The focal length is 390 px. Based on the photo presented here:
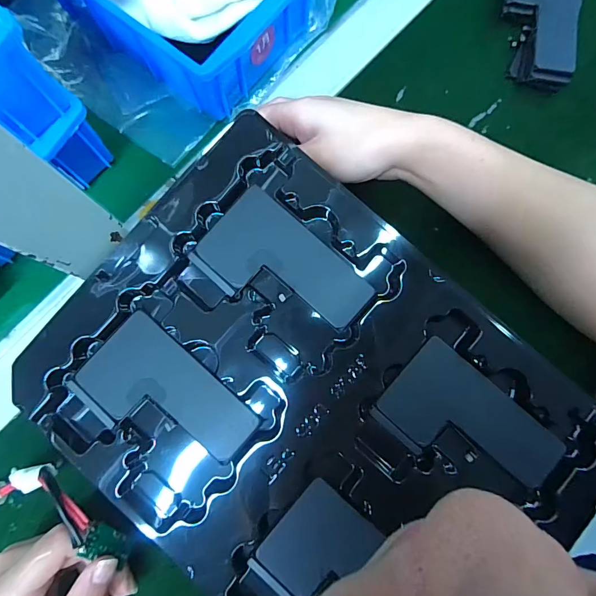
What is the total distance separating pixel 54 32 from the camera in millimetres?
345

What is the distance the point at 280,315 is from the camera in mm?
227

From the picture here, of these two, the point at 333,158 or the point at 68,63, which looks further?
the point at 68,63

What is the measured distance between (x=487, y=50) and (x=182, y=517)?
416 mm

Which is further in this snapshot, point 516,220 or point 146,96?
point 146,96

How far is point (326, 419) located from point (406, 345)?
6.1 centimetres

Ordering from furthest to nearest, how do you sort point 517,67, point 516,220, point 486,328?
point 517,67
point 516,220
point 486,328

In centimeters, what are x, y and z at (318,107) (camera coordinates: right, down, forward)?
(1.3, -12.3, 25.6)

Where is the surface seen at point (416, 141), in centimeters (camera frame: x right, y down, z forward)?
(7.5, -9.9, 24.8)

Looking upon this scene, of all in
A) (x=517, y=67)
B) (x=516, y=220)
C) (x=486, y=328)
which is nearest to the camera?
(x=486, y=328)

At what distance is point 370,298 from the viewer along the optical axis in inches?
8.88

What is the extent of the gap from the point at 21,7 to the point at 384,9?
307mm

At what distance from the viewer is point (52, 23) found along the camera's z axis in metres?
0.343

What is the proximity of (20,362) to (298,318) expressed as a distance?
0.156 meters

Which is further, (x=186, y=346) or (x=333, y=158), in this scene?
(x=333, y=158)

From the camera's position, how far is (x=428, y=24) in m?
0.341

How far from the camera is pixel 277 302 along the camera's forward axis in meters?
0.227

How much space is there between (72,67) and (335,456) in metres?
0.365

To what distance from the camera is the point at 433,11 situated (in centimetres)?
34.2

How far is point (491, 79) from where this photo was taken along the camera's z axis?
1.083 feet

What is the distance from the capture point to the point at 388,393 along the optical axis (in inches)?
8.73

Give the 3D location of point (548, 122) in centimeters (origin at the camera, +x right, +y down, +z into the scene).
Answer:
(20.5, -14.3, 32.0)

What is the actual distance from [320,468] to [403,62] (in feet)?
1.071
